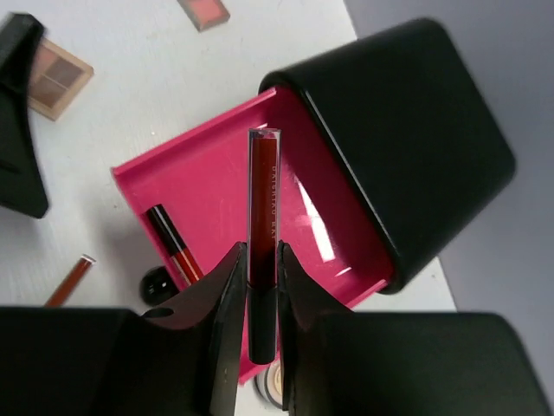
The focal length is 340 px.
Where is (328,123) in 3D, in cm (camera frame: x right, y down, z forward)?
(3.6, -6.3, 23.8)

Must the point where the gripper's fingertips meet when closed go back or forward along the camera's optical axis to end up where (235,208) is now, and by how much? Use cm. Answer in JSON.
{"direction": "forward", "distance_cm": 11.8}

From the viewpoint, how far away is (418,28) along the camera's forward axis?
0.306 meters

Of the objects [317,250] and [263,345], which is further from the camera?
[317,250]

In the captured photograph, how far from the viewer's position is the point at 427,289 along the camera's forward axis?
491 mm

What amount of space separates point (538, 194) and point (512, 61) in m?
0.147

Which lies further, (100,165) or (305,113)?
(100,165)

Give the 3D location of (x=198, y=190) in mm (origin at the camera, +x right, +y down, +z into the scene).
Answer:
(-60, -18, 260)

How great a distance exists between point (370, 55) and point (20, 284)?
0.356m

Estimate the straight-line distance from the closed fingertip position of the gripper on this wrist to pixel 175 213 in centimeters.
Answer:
12.7

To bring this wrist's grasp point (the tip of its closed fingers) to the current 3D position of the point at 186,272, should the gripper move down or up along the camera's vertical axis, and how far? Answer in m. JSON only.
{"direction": "down", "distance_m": 0.026}

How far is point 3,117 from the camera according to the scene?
0.191 m

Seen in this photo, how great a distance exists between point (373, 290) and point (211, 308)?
203 millimetres

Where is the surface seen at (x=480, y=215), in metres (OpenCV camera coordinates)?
(0.266, 0.003, 0.439)

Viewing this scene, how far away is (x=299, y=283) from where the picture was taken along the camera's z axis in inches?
3.85

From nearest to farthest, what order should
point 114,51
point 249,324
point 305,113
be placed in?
point 249,324
point 305,113
point 114,51

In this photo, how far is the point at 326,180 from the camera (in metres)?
0.272

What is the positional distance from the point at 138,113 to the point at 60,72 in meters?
0.080

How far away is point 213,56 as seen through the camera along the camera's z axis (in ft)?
1.370

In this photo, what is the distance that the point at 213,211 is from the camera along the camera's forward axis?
26.3cm

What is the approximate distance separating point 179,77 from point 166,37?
0.051 m

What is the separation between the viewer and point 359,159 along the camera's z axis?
0.797 feet

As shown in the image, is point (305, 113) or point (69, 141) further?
point (69, 141)

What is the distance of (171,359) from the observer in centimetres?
4.8

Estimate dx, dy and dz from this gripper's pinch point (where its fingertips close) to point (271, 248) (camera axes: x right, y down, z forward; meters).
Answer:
(0.004, -0.003, -0.014)

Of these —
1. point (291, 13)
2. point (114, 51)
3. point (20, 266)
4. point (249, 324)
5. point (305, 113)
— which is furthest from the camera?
point (291, 13)

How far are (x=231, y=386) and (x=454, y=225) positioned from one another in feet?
0.809
